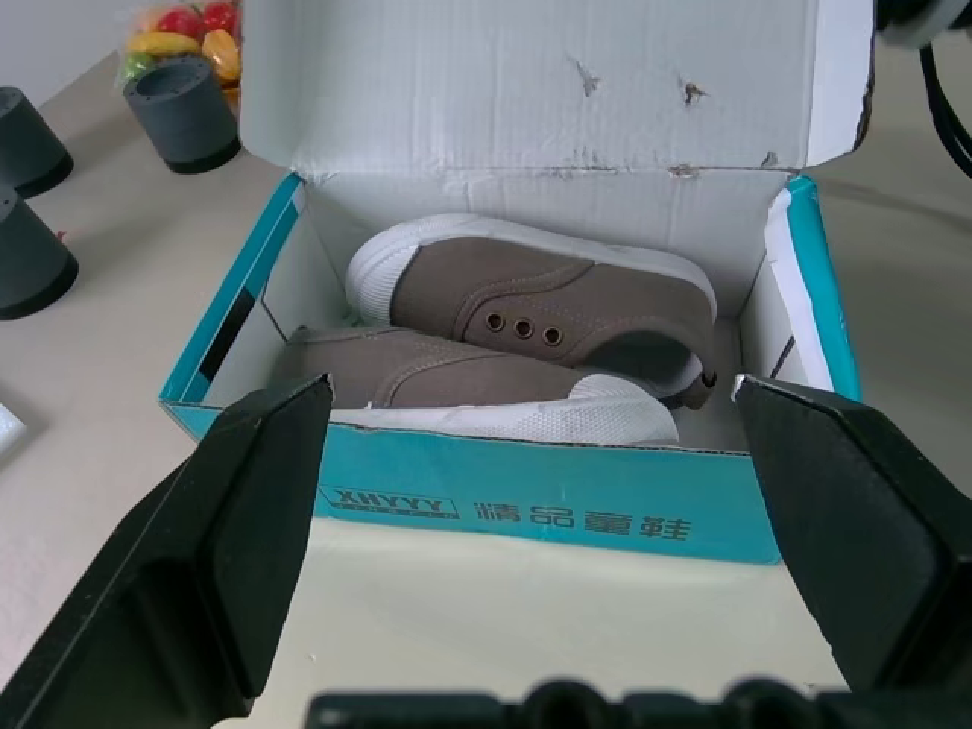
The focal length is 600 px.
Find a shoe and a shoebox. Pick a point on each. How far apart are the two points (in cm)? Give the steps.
Shoe: at (494, 284), depth ≈ 23.8 cm
Shoebox: at (618, 122), depth ≈ 23.4 cm
Difference across the image ≈ 8.1 cm
Depth difference = 23.8 - 23.4 = 0.4 cm
Total distance = sqrt(difference across the image^2 + depth difference^2) = sqrt(8.1^2 + 0.4^2) = 8.1 cm
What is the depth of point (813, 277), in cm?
19.3
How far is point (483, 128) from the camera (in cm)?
24.7
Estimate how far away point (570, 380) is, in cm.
20.5
